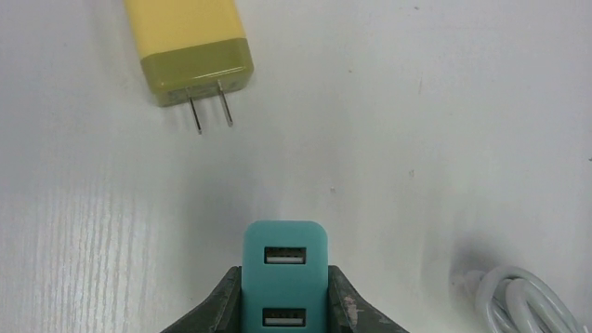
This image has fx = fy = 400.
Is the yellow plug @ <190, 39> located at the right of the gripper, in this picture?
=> No
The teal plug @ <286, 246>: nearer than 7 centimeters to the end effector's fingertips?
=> Yes
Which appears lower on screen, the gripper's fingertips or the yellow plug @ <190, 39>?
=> The gripper's fingertips
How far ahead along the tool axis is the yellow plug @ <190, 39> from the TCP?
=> 6.5 centimeters
